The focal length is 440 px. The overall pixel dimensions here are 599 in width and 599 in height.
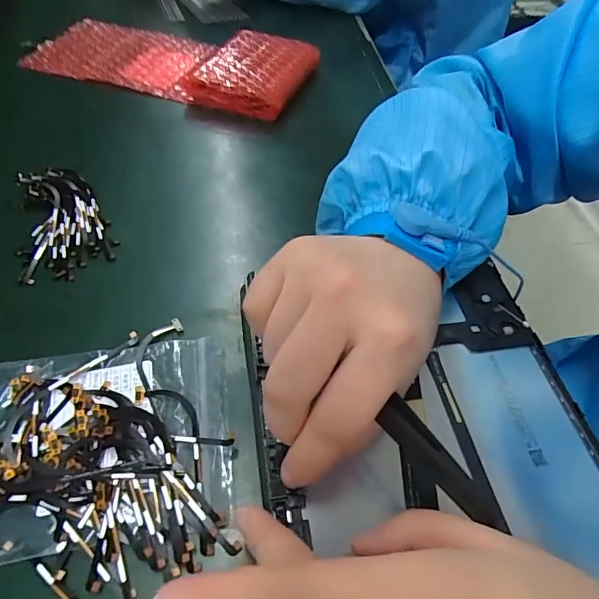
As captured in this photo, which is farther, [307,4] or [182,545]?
[307,4]

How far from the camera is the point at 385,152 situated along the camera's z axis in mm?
219

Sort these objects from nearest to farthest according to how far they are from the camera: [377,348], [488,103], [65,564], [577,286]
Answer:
1. [377,348]
2. [65,564]
3. [488,103]
4. [577,286]

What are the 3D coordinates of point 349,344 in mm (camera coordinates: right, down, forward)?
(18, 16, 157)

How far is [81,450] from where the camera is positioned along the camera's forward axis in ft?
0.691

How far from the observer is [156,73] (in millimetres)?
442

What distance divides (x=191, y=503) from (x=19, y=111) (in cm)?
46.3

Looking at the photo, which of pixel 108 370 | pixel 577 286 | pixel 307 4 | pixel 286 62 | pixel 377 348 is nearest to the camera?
pixel 377 348

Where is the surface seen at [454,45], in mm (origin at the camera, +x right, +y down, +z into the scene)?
(254, -414, 722)

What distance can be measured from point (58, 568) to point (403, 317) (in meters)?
0.172

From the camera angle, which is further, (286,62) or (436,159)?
(286,62)

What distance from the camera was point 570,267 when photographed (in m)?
1.238

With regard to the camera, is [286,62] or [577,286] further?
[577,286]

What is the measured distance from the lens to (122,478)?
0.202 metres

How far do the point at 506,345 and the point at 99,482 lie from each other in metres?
0.211

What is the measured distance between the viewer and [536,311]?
1328 millimetres

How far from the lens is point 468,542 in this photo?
0.454ft

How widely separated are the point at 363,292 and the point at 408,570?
86 millimetres

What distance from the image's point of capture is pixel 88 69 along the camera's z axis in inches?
17.31

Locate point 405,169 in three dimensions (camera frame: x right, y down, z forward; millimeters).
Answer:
(51, -63, 212)

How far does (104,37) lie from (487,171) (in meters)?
0.467

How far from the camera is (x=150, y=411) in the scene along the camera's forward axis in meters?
0.225
